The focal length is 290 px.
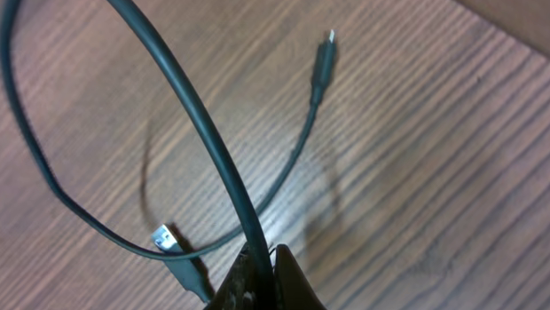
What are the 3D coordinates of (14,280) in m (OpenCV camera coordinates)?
(-0.177, 0.085, 0.194)

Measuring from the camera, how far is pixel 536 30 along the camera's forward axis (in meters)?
0.140

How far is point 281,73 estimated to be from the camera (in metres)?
0.174

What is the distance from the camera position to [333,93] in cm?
16.5

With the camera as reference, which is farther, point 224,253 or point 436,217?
point 224,253

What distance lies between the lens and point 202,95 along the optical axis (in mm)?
183

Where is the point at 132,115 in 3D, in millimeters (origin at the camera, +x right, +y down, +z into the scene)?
(-96, -26, 192)

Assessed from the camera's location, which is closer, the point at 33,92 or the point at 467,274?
the point at 467,274

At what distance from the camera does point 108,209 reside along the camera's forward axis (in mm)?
186

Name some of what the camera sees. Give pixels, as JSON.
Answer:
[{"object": "separate cable", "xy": [196, 119]}]

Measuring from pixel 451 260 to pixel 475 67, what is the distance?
100 millimetres

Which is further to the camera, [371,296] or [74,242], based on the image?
[74,242]

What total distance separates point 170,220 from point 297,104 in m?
0.104

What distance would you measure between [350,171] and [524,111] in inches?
3.56

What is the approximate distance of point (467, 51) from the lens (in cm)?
15.3

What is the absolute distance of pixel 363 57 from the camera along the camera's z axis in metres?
0.165

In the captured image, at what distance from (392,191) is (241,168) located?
0.084 metres

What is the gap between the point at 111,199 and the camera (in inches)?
7.34
